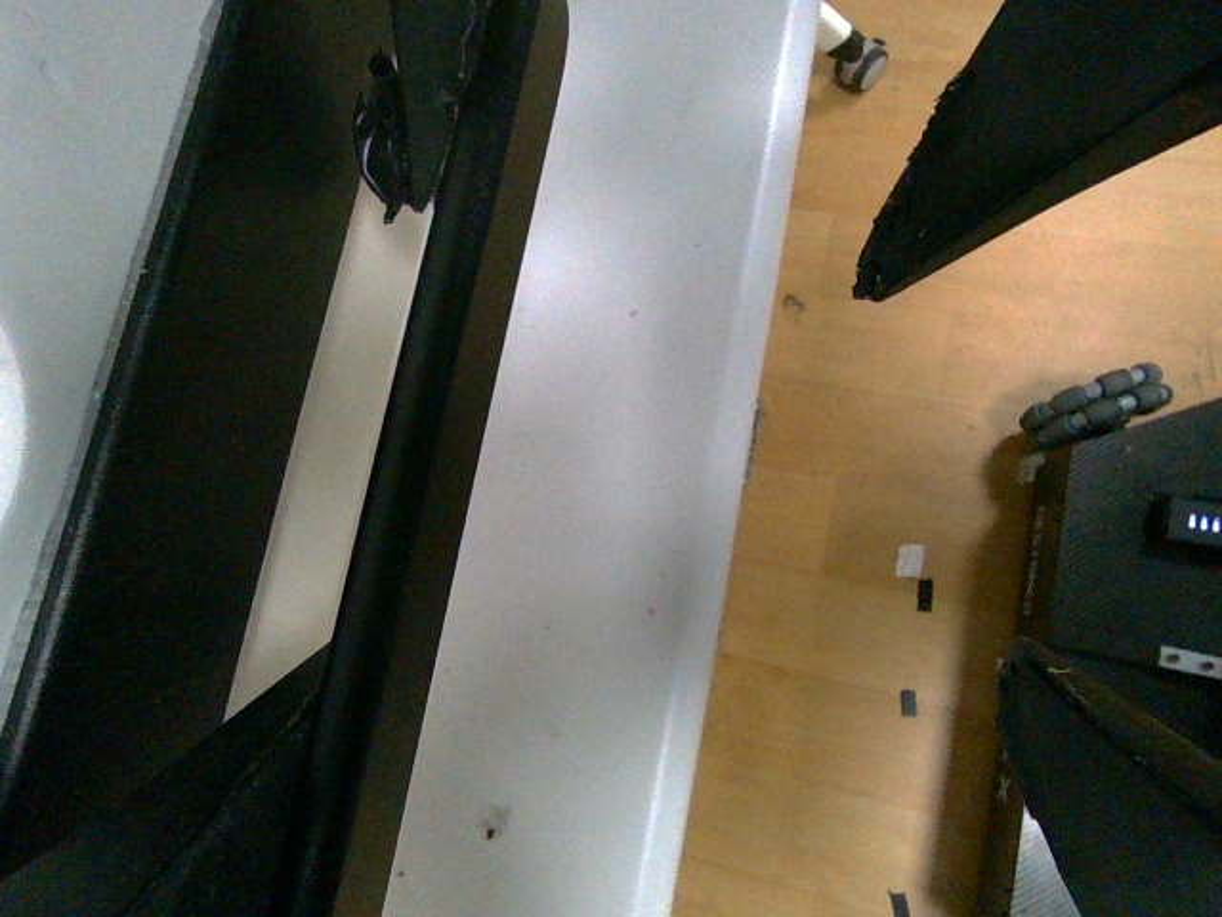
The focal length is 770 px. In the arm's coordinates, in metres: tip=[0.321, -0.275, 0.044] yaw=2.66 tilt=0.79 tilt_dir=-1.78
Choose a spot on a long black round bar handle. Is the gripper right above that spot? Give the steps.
Long black round bar handle: pixel (382, 574)
Where the gripper would land: (789, 648)
Gap right in the image: about -0.025 m
Gap up in the image: about 0.004 m
Image right, in the arm's axes = (cos(yaw), sin(yaw)) = (cos(2.66), sin(2.66)) = (-0.886, 0.463)
Image up, in the arm's axes = (-sin(yaw), cos(yaw)) = (-0.463, -0.886)
Move = gap right * image right + gap up * image up = -0.025 * (-0.886, 0.463) + 0.004 * (-0.463, -0.886) = (0.020, -0.015) m
New position = tip + move = (0.321, -0.275) + (0.020, -0.015) = (0.341, -0.290) m
Length of the move = sqrt(0.020^2 + (-0.015)^2) = 0.025 m
Lined up (within 0.02 m)? 0.025 >= 0.02, so no
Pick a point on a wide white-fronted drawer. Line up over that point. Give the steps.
Wide white-fronted drawer: pixel (592, 497)
Where the gripper would land: (789, 648)
Gap right in the image: about -0.048 m
Gap up in the image: about 0.045 m
Image right, in the arm's axes = (cos(yaw), sin(yaw)) = (cos(2.66), sin(2.66)) = (-0.886, 0.463)
Image up, in the arm's axes = (-sin(yaw), cos(yaw)) = (-0.463, -0.886)
Move = gap right * image right + gap up * image up = -0.048 * (-0.886, 0.463) + 0.045 * (-0.463, -0.886) = (0.022, -0.062) m
New position = tip + move = (0.321, -0.275) + (0.022, -0.062) = (0.343, -0.337) m
Length of the move = sqrt(0.022^2 + (-0.062)^2) = 0.066 m
Lined up already (within 0.02 m)? 0.066 >= 0.02, so no
